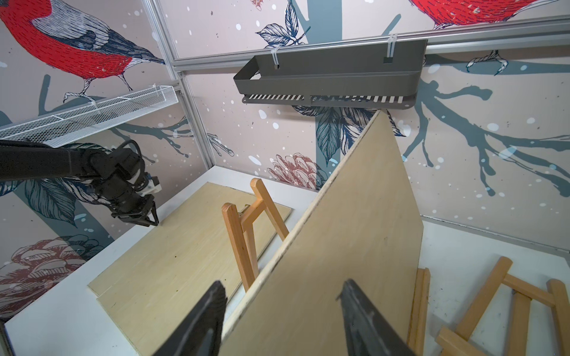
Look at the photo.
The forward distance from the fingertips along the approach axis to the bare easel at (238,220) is 19.3cm.
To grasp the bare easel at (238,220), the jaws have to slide left.
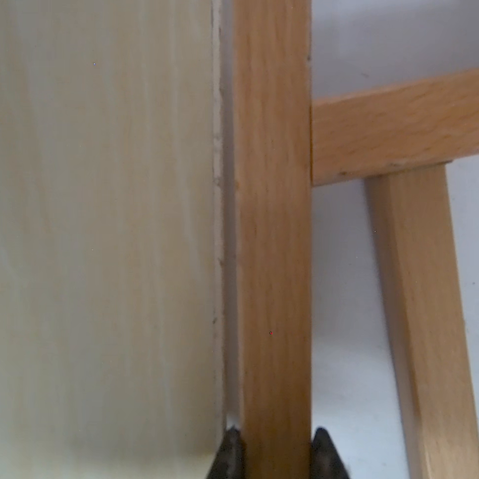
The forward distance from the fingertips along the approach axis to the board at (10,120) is 3.4cm.
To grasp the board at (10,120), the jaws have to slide left.
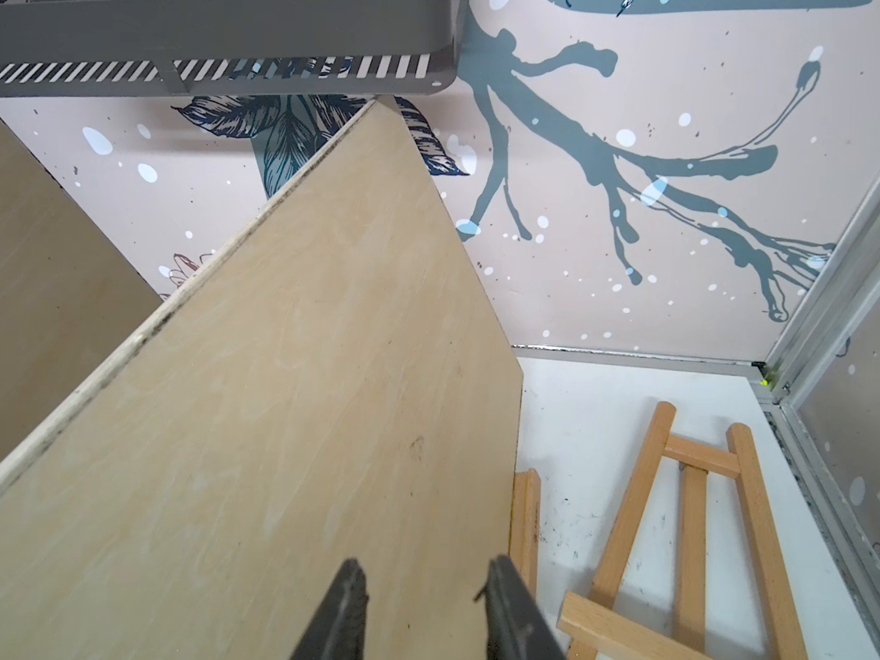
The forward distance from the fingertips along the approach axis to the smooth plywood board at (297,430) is 8.0cm.
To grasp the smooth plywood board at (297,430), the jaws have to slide left.
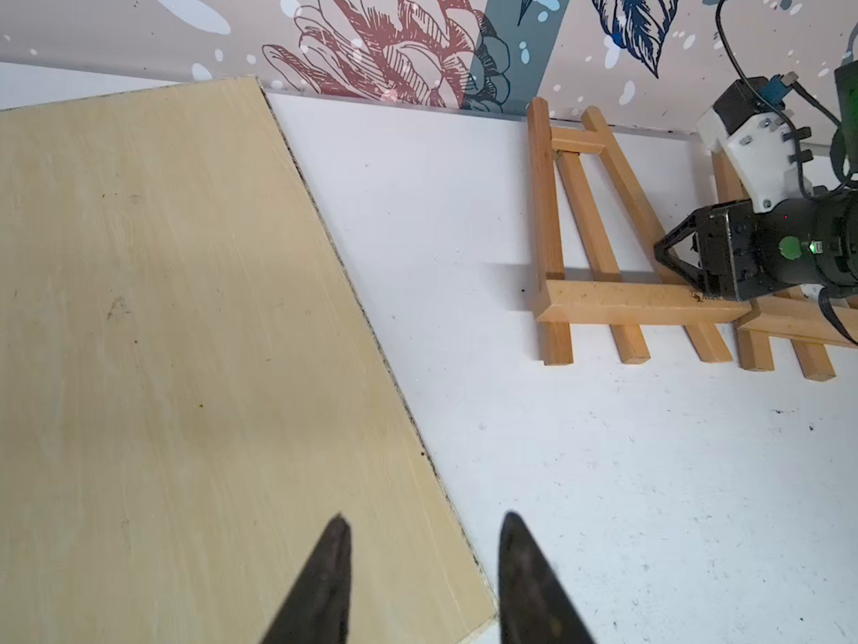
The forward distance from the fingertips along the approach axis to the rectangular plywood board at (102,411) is 14.7cm.
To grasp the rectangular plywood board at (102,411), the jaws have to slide left.
